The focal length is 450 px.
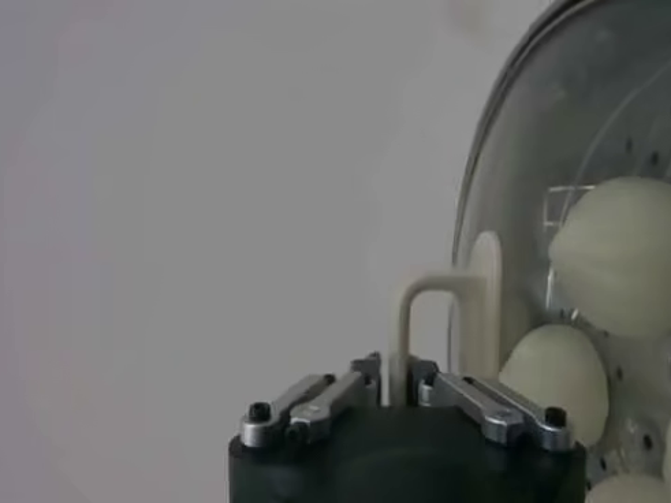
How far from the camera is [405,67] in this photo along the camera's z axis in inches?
20.35

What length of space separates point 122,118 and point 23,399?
1.074ft

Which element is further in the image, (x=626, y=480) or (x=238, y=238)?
(x=238, y=238)

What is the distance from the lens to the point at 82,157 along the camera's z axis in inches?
20.44

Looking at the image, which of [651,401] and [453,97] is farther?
[453,97]

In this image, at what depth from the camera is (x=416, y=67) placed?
0.517m

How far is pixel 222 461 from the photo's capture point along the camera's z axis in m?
0.528

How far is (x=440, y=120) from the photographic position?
1.691 ft

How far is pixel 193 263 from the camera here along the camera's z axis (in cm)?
52.7

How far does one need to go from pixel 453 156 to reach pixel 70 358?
1.599ft

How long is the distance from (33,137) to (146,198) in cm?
13.5

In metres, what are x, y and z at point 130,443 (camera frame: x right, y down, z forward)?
(-0.231, 0.217, 0.529)

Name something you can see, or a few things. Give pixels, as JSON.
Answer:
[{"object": "clear glass lid", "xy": [621, 111]}]

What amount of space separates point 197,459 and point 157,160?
343 millimetres

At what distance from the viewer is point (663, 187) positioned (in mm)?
194

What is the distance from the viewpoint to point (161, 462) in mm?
532

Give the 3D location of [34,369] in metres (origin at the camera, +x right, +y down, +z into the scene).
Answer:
(-0.329, 0.130, 0.523)
